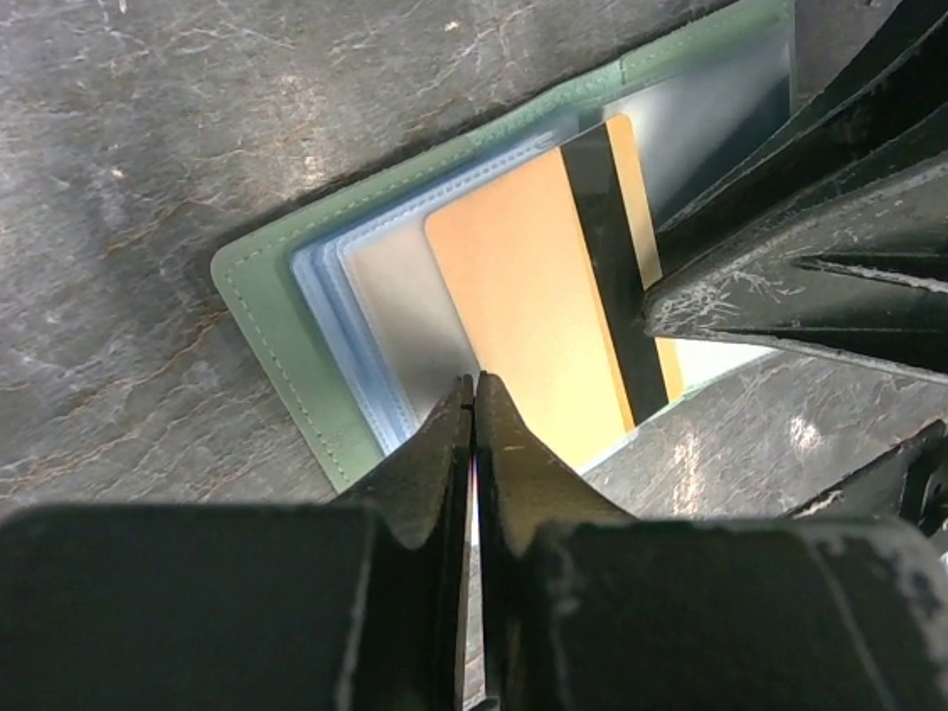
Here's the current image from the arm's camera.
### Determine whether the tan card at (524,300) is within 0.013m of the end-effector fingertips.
no

